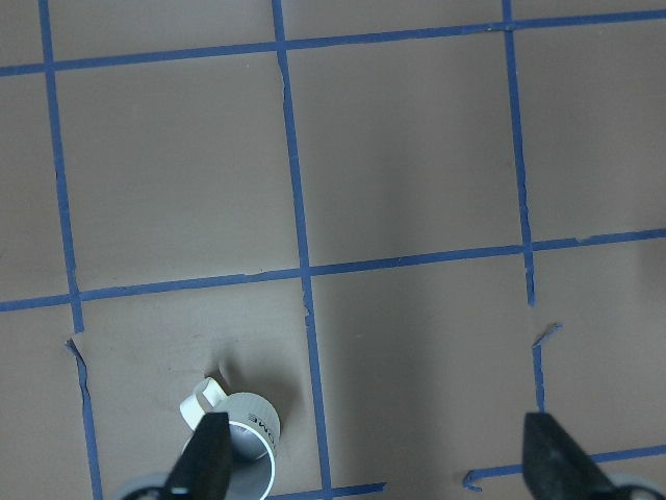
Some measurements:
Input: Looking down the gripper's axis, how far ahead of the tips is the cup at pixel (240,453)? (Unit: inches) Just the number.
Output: 12.3
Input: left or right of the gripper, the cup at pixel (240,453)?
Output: left
